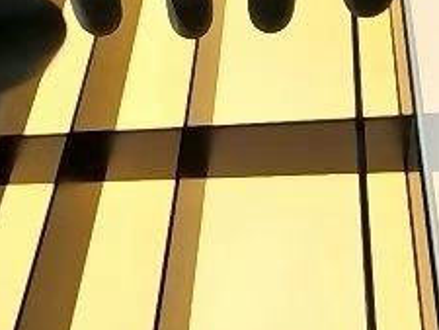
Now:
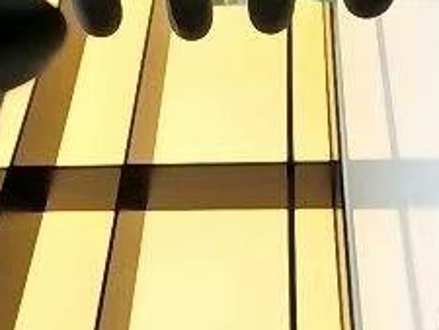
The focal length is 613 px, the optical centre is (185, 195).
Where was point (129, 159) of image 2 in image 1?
[189, 121]
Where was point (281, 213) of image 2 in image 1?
[352, 176]
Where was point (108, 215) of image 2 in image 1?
[169, 184]
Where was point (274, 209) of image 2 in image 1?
[343, 174]
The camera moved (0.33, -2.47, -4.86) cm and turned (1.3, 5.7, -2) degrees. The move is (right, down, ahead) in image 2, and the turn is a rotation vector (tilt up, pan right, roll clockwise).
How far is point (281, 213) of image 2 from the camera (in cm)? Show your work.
Match in image 1: (352, 176)
Lens distortion: small
With the camera's turn undone = (352, 176) rotated by (-1.3, -5.7, 2) degrees = (288, 195)
Shift in y = 195 - 213 = -18 px
Pixels from centre = 195 - 195 = 0 px
Depth = (focal length × move down - pixels from centre × move ahead) / shift = (613 × (-2.47) - 0 × (-4.86)) / (-18) = (-1514.11 - 0) / (-18) = -1514.11 / (-18) = 84.1 cm
